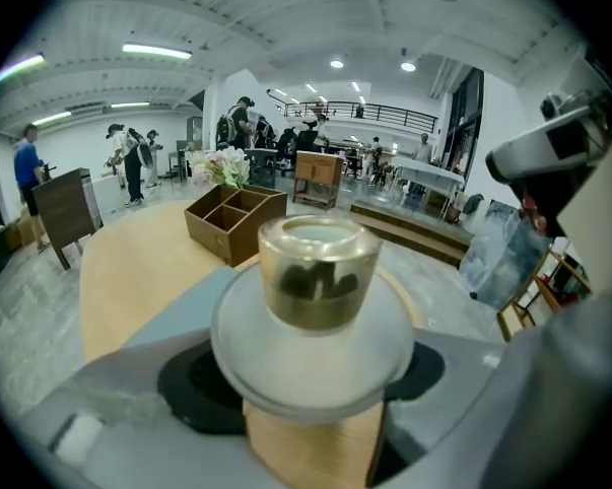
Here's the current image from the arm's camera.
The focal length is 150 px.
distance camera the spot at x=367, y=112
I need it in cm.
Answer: Looks like 444.0 cm.
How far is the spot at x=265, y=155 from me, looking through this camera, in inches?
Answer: 90.1 in.
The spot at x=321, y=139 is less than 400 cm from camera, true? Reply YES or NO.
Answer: YES.
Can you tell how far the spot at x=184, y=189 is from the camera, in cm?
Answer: The depth is 232.9 cm.
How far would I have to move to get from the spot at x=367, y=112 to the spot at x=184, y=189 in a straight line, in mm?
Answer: Close to 6383 mm.
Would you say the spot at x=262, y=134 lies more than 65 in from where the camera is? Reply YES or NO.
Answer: YES.
